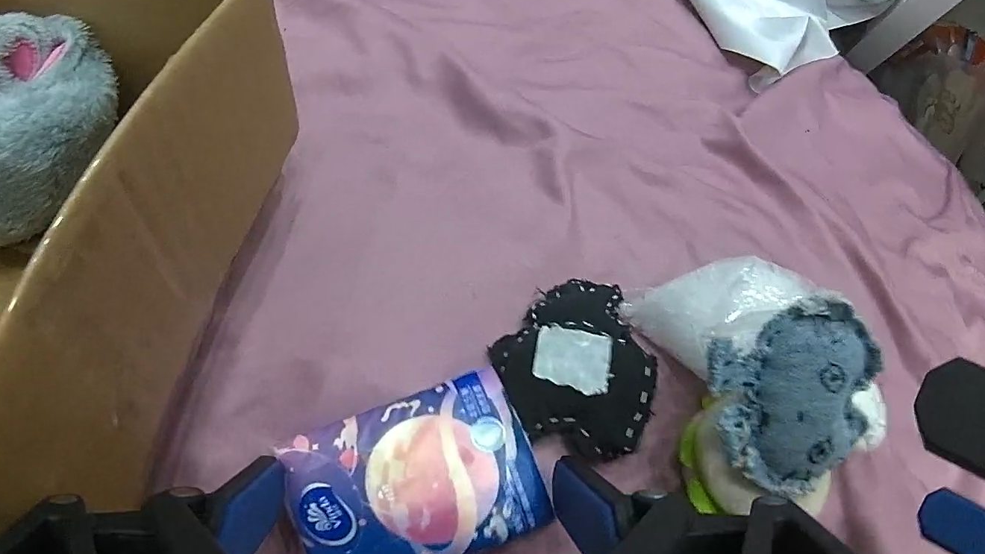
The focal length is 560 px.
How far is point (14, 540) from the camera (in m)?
0.072
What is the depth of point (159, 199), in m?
0.120
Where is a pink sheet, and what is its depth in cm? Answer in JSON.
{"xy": [519, 109], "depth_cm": 22.8}
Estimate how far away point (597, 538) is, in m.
0.108
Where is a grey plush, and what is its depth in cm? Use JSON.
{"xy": [789, 426], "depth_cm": 13.6}
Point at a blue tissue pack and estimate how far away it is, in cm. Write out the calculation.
Position in the image: (419, 482)
Edges: (295, 528), (528, 443)
Size in the image = sqrt((528 - 295)**2 + (528 - 443)**2) = 248 px
Real size ~ 6.9 cm
Distance = focal length * real size / size in the image = 560 * 6.9 / 248 = 15.6 cm
